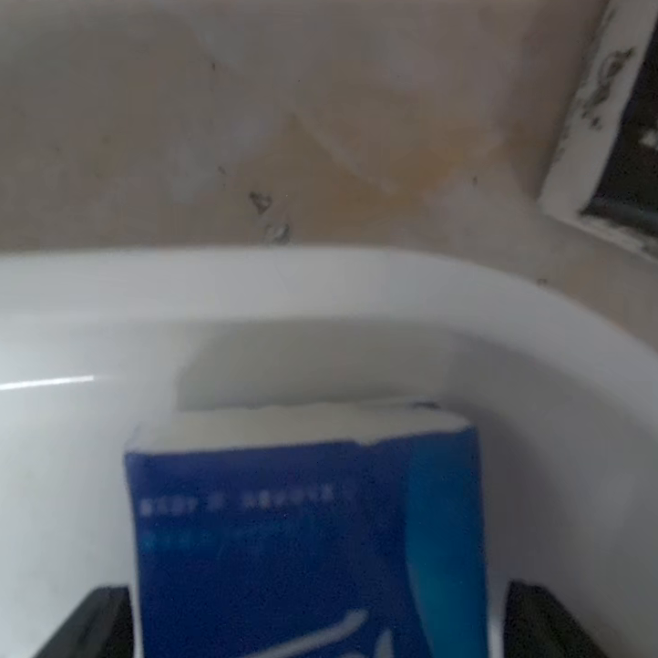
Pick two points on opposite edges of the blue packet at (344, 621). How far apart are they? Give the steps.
Actual size ≈ 4.5 cm
Edge pixels: (142, 632), (487, 614)
Apparent size = √((487 - 142)² + (632 - 614)²) = 345 px
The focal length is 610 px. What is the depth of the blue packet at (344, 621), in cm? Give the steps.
Depth = focal length · actual size / apparent size = 610 · 4.5 / 345 = 8.0 cm
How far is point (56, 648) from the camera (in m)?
0.077
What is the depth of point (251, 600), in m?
0.077
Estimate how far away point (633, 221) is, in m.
0.101
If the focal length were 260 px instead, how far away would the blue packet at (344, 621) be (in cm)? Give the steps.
Depth = focal length · actual size / apparent size = 260 · 4.5 / 345 = 3.4 cm
